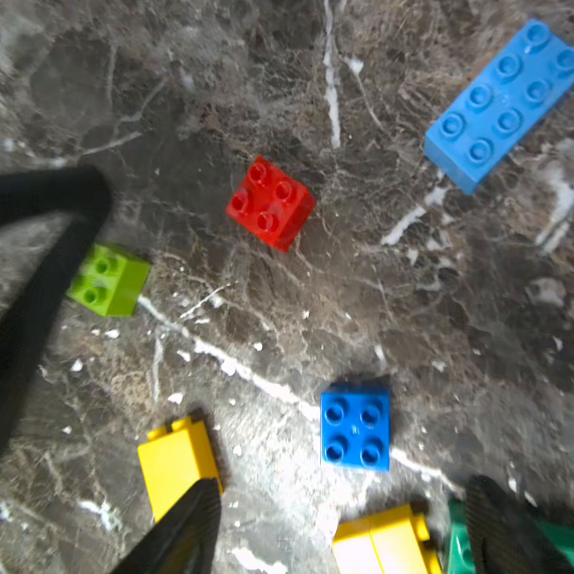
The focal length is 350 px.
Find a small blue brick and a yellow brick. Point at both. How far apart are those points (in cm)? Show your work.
Small blue brick: at (354, 426), depth ≈ 15.9 cm
Yellow brick: at (382, 551), depth ≈ 15.8 cm
Difference across the image ≈ 5.4 cm
Depth difference = 15.9 − 15.8 = 0.1 cm
Total distance = √(difference across the image² + depth difference²) = √(5.4² + 0.1²) = 5.4 cm
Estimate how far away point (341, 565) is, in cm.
16.1
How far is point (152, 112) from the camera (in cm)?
20.9
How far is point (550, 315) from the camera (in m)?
0.16
